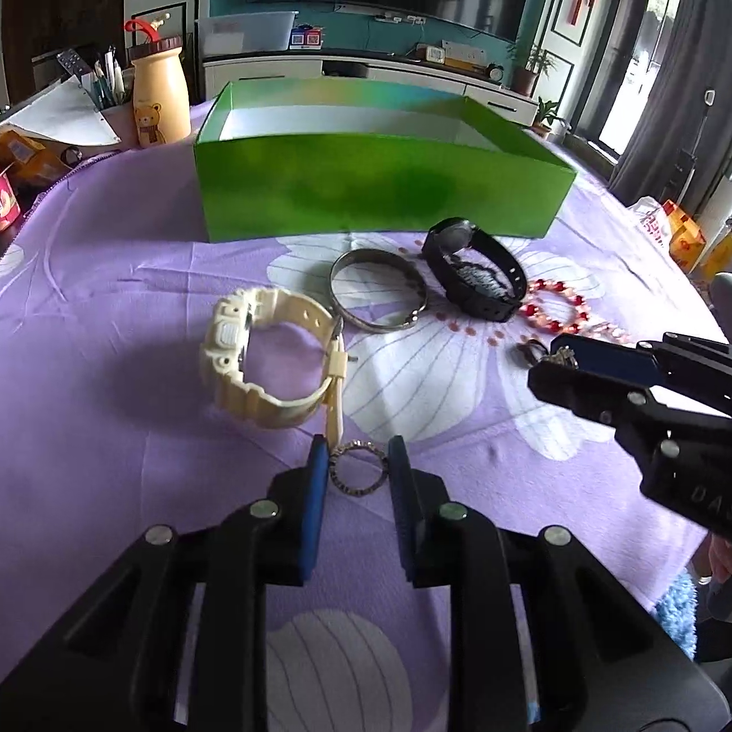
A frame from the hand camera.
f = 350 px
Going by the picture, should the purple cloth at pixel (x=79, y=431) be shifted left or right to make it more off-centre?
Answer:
Left.
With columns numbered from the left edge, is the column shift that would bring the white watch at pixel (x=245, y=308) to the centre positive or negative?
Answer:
Positive.
